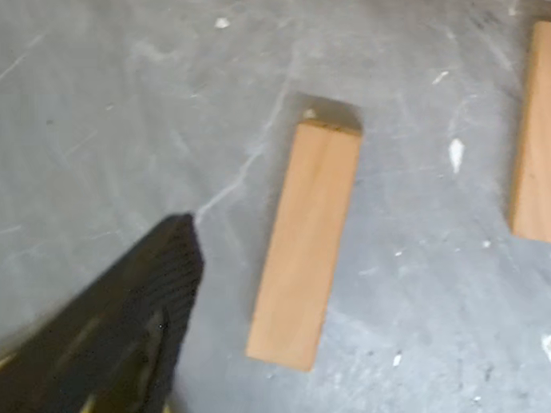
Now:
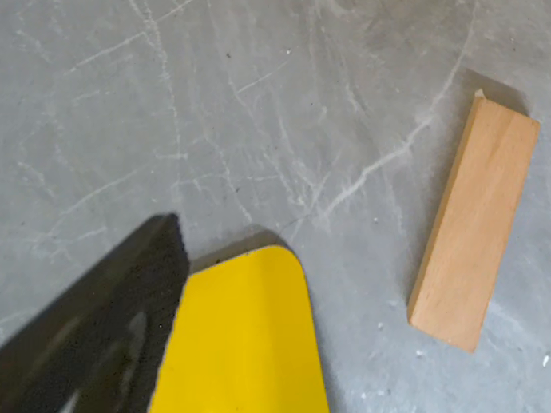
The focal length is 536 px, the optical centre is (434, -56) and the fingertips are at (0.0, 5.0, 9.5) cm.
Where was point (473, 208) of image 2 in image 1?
[299, 234]
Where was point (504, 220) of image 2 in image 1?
[331, 239]
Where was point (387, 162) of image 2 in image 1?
[222, 198]
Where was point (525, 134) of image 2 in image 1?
[346, 151]
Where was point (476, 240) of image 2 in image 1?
[304, 264]
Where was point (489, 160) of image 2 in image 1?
[311, 183]
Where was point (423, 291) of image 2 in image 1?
[256, 322]
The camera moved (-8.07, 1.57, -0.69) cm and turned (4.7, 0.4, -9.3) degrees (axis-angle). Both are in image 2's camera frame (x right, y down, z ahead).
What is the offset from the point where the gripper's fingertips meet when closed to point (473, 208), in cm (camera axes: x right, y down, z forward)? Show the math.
In image 1: (299, 234)
Lens distortion: small
With the camera's turn undone = (299, 234) rotated by (-4.7, -0.4, 9.3) degrees = (237, 266)
Parallax in x = 237 - 473 = -236 px
Pixels from centre = 237 - 434 = -197 px
Depth = (focal length * move right - pixels from centre * move ahead) / parallax = (536 * (-8.07) - (-197) * (-0.69)) / (-236) = (-4325.52 - 135.93) / (-236) = -4461.45 / (-236) = 18.9 cm
Right of the camera: about 1.4 cm
Down from the camera: about 8.7 cm
From the fingertips = (right, down, depth) - fingertips = (1.4, 8.7, 18.9) - (0.0, 5.0, 9.5) = (1.4, 3.7, 9.4) cm
Between the fingers? no
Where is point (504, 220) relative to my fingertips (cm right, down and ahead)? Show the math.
In image 1: (331, 239)
Lens distortion: small
With the camera's turn undone = (331, 239) rotated by (-4.7, -0.4, 9.3) degrees = (270, 277)
Parallax in x = 270 - 504 = -234 px
Pixels from centre = 270 - 434 = -164 px
Depth = (focal length * move right - pixels from centre * move ahead) / parallax = (536 * (-8.07) - (-164) * (-0.69)) / (-234) = (-4325.52 - 113.16) / (-234) = -4438.68 / (-234) = 19.0 cm
Right of the camera: about 2.5 cm
Down from the camera: about 9.1 cm
From the fingertips = (right, down, depth) - fingertips = (2.5, 9.1, 19.0) - (0.0, 5.0, 9.5) = (2.5, 4.1, 9.5) cm
Between the fingers? no
